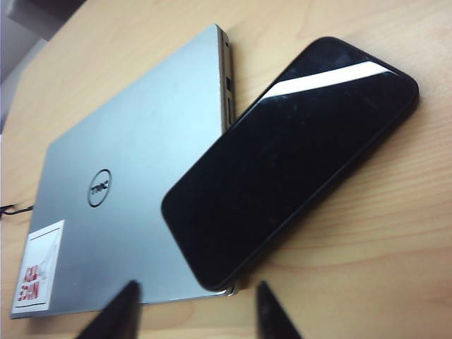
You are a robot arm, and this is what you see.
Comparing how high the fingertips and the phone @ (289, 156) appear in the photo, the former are lower.
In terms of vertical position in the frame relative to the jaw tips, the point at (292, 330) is further down.
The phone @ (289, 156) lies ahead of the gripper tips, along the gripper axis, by 10 cm.
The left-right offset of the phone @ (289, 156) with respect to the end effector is 4 cm to the right.
